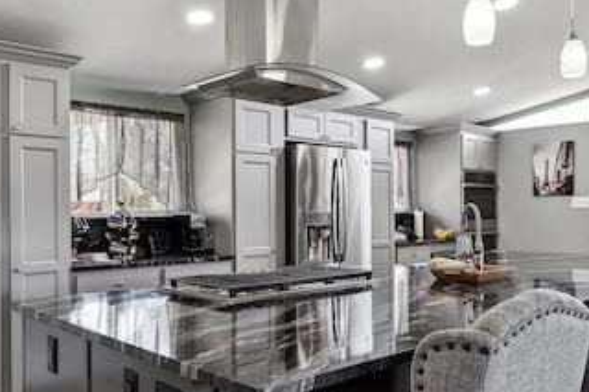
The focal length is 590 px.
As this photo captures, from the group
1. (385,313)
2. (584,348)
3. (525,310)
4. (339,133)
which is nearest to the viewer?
(525,310)

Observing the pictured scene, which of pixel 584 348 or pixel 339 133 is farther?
pixel 339 133

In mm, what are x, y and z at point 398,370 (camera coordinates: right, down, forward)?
(326, 549, 1838)

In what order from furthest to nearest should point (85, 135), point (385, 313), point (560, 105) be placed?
point (560, 105) → point (85, 135) → point (385, 313)

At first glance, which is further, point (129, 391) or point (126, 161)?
point (126, 161)

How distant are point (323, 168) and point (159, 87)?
56.2 inches

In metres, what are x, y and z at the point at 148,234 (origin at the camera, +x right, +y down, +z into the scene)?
(-1.10, 0.29, 4.45)

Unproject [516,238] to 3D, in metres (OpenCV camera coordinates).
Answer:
(2.61, 0.50, 6.94)

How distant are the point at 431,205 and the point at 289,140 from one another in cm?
256

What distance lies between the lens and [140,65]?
4127 millimetres

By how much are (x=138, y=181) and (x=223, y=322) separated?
3.06 meters

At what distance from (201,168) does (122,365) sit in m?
3.23

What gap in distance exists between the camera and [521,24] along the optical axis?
4.49 m

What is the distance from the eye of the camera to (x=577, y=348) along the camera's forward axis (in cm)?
127

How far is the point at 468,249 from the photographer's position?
2918 millimetres

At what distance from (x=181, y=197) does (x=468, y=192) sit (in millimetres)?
3584

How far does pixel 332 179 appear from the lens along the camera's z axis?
4.85 m

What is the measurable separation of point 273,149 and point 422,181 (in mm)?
2736

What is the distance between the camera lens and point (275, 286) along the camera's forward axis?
209 cm

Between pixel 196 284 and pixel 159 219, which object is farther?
pixel 159 219

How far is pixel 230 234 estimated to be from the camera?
14.4 feet

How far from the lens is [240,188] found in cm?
443

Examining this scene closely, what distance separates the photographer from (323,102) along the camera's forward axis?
3.06m
